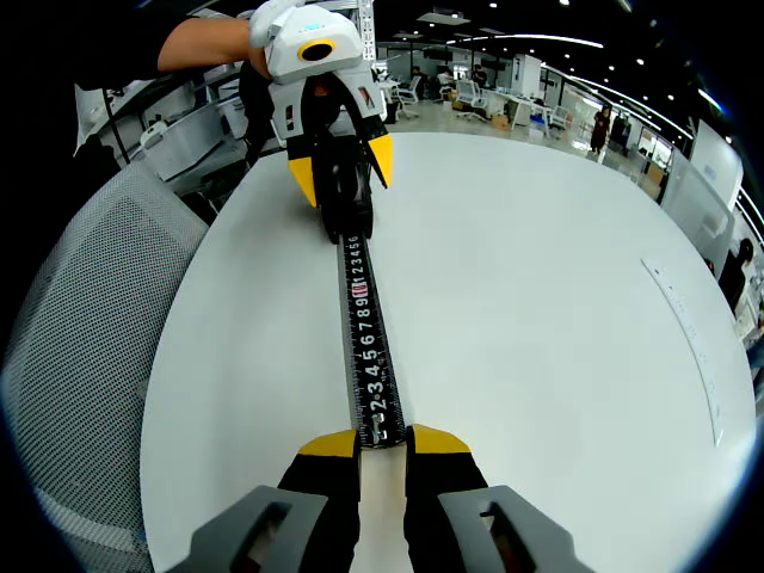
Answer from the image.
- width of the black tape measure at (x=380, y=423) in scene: 2.3 cm
